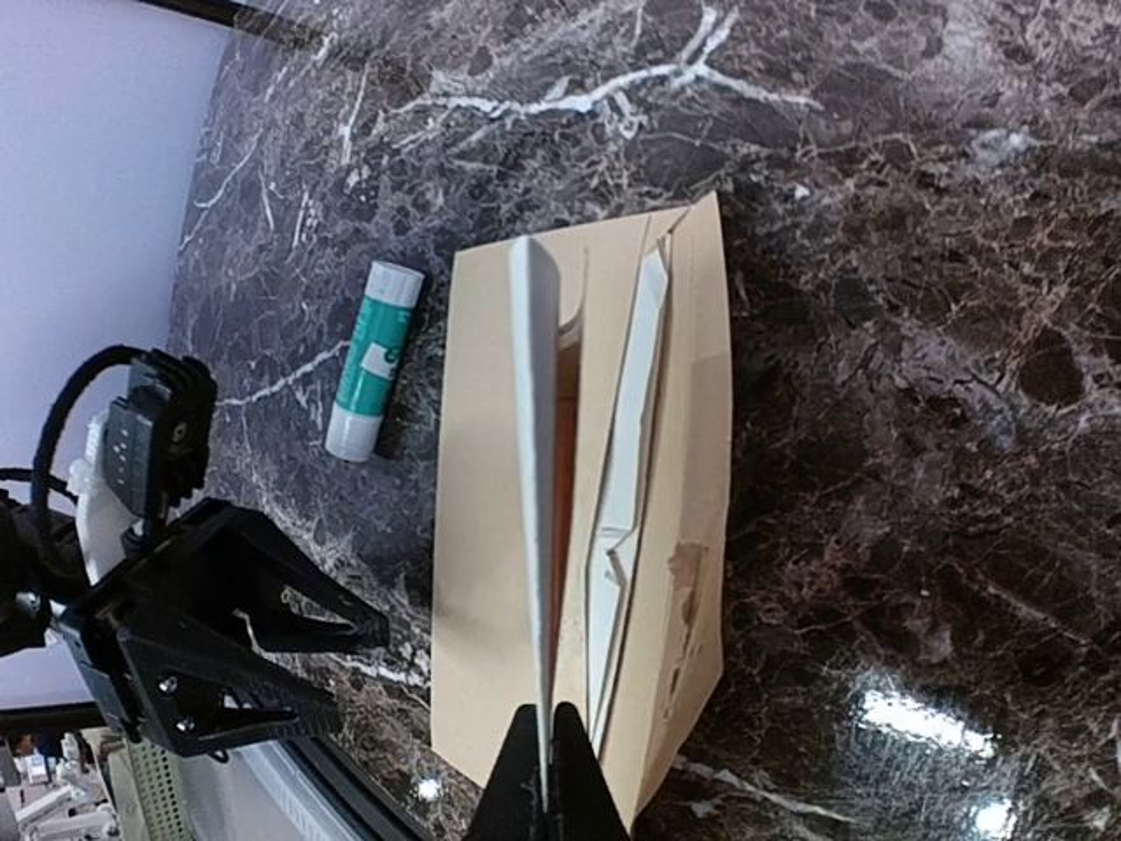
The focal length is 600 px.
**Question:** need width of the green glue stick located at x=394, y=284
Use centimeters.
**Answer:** about 2 centimeters

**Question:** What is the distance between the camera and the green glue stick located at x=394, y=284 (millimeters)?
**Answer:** about 240 millimeters

